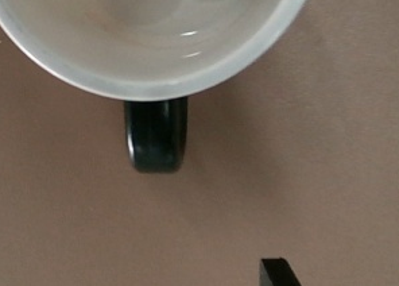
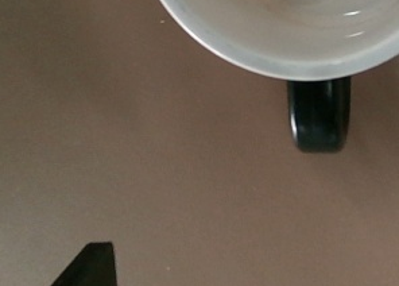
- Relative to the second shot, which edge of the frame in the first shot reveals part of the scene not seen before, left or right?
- right
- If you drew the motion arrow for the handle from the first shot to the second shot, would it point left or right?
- right
